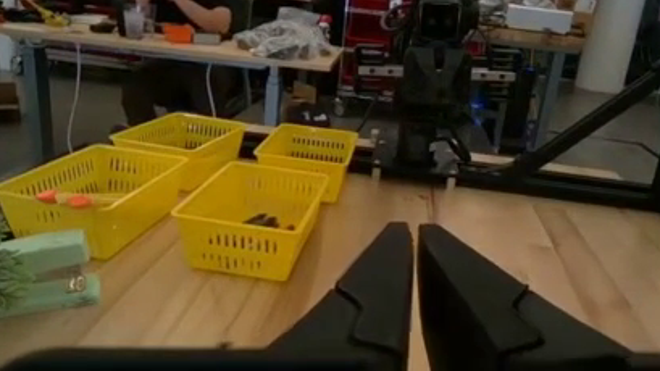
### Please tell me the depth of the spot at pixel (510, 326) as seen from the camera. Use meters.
0.064 meters

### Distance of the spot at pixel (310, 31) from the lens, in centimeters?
221.3 centimeters

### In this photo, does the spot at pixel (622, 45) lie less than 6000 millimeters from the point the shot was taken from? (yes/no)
yes

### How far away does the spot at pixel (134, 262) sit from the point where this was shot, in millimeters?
485 millimeters

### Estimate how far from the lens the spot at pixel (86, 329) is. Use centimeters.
39.5 centimeters

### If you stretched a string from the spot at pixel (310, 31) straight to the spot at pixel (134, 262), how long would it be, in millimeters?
1877 millimeters

